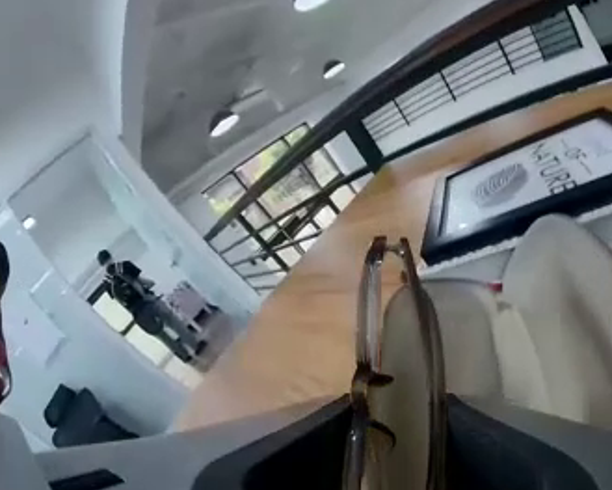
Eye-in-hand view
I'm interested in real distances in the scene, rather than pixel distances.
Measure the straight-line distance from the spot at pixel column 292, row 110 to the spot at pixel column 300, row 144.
around 6.17 m

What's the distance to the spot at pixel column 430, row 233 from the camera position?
around 0.22 m

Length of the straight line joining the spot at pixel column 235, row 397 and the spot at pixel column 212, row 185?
around 6.10 m

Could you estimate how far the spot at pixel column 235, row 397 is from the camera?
around 0.37 m

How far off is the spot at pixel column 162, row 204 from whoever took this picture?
around 2.59 m

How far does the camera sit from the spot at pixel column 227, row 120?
around 4.45 m

